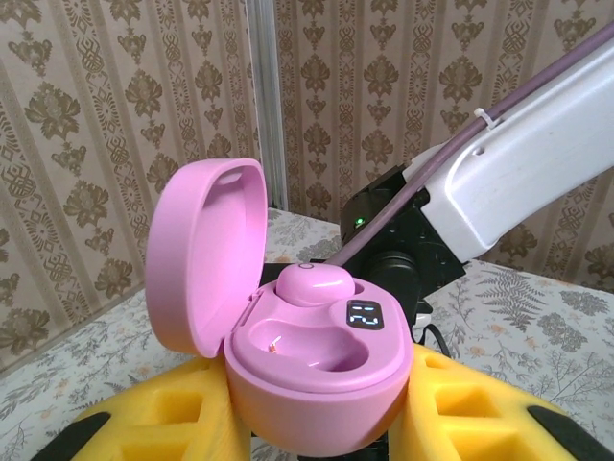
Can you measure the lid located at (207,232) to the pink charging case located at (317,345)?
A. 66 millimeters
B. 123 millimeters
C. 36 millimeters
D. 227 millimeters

C

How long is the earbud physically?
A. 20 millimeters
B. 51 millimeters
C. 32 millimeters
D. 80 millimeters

A

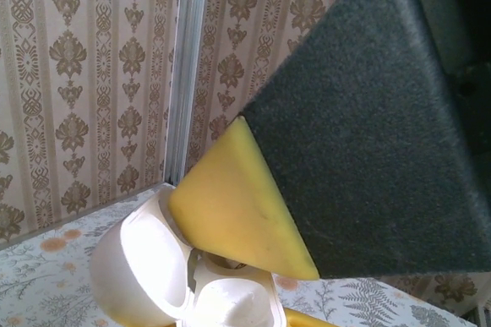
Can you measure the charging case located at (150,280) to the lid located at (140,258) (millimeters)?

4 millimeters

